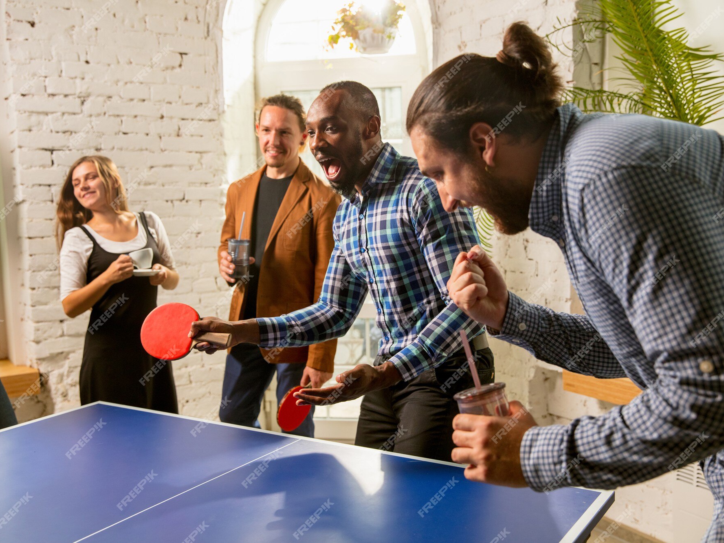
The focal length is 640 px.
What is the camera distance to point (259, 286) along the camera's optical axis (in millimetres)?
2932

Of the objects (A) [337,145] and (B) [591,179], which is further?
(A) [337,145]

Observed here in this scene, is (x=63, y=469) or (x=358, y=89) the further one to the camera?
(x=358, y=89)

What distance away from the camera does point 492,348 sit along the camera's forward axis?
3536 mm

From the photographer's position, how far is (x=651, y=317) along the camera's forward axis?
0.85 meters

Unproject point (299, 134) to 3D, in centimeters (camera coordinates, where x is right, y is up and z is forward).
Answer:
(-30, 66, 310)

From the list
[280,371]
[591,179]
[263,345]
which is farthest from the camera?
[280,371]

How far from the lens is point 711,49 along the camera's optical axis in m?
2.58

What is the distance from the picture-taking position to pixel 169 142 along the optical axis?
374 cm

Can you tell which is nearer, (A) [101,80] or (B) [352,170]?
(B) [352,170]

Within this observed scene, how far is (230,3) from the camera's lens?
3.90 meters

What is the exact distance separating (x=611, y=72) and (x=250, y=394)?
2270mm

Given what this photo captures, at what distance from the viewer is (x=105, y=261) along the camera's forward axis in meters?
2.89

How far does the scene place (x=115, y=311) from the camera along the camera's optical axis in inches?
112

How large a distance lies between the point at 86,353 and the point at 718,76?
2833mm

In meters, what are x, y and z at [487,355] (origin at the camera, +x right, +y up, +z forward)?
(0.40, -0.27, 2.03)

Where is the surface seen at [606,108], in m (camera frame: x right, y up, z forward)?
(1.02, 0.68, 2.67)

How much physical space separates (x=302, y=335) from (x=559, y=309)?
1494 mm

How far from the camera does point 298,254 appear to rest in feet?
9.61

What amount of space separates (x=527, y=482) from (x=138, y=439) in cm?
135

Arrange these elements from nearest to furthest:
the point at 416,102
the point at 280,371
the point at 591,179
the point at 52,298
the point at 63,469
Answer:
the point at 591,179 → the point at 416,102 → the point at 63,469 → the point at 280,371 → the point at 52,298

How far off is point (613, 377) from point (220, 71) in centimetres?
316

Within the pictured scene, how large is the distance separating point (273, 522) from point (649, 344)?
34.5 inches
